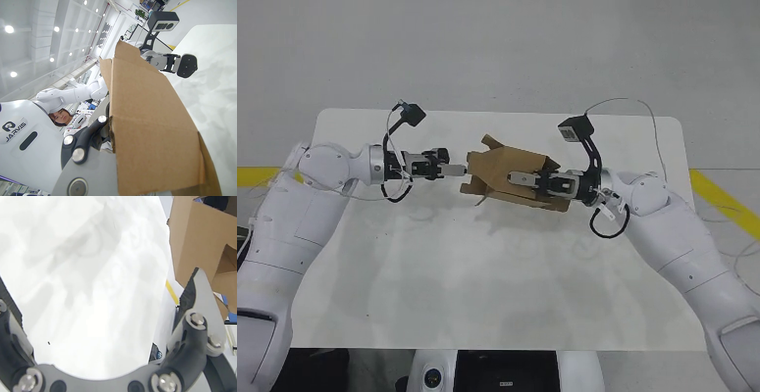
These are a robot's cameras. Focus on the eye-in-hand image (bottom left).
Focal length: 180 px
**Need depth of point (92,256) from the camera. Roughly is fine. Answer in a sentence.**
Point (92,256) appears at a camera distance of 32 centimeters.

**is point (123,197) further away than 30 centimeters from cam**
yes

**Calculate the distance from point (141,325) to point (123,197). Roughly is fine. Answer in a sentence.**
The distance of point (141,325) from point (123,197) is about 31 centimeters.

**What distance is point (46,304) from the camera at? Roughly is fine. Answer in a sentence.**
Looking through the camera, point (46,304) is about 24 centimeters away.

